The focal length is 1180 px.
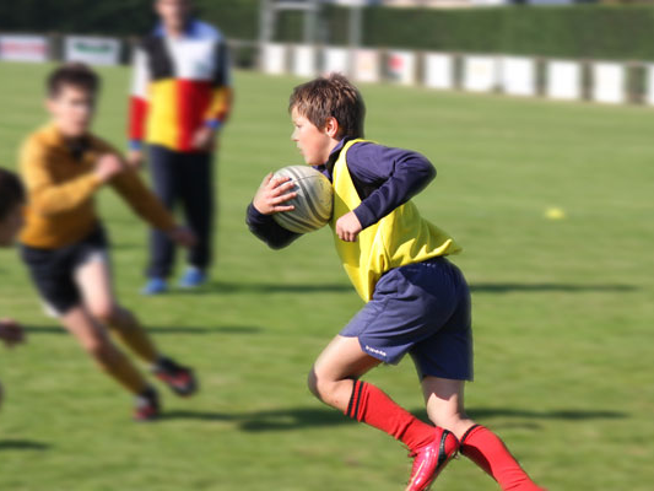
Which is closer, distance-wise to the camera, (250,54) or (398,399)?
(398,399)

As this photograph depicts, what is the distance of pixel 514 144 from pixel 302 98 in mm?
20201

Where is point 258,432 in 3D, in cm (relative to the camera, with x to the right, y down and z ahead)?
(-37, 102, 642)

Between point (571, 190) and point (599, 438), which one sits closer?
point (599, 438)

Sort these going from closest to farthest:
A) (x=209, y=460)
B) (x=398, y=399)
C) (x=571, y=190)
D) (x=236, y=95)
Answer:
1. (x=209, y=460)
2. (x=398, y=399)
3. (x=571, y=190)
4. (x=236, y=95)

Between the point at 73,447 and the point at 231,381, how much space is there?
1547mm

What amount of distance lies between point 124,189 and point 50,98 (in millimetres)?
714

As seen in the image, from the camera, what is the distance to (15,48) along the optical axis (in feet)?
175

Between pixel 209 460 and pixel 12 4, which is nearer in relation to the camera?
pixel 209 460

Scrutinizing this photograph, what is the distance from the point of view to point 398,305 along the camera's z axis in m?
4.59

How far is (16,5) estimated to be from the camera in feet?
188

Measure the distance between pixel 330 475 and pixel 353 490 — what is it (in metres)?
0.22

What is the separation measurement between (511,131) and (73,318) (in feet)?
71.5

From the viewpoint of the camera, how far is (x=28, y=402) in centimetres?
683

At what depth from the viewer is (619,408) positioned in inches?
278

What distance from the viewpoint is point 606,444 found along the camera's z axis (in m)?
6.32

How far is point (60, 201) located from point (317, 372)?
82.6 inches

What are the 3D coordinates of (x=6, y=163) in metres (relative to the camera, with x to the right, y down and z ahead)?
(-4.72, -1.20, 17.43)

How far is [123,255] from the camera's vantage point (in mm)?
11965

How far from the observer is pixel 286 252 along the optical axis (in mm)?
12518

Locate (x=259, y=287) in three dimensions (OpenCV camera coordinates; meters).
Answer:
(-0.60, 0.38, 10.58)

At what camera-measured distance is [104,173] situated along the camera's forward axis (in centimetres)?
584

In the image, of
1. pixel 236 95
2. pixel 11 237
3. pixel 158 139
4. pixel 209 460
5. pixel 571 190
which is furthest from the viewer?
pixel 236 95
